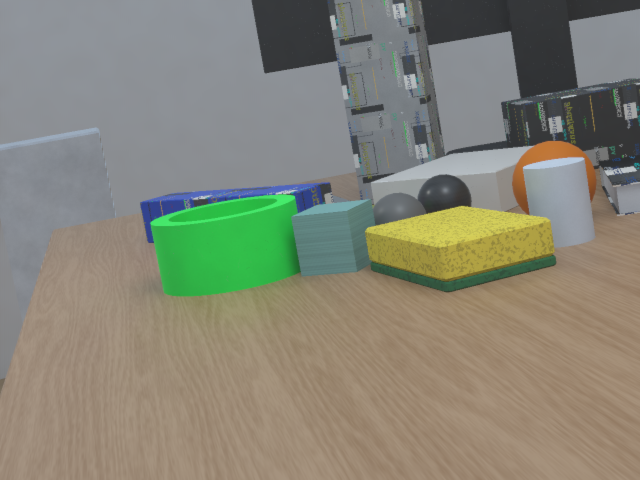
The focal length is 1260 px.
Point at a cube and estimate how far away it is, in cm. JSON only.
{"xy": [333, 237], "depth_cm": 81.6}
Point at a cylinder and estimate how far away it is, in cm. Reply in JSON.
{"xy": [561, 198], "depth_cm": 77.4}
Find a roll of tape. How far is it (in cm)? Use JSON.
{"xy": [226, 245], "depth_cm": 81.7}
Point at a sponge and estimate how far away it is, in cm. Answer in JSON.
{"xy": [461, 247], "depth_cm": 70.6}
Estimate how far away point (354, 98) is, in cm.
110.0
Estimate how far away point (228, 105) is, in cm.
404.7
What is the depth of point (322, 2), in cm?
126.4
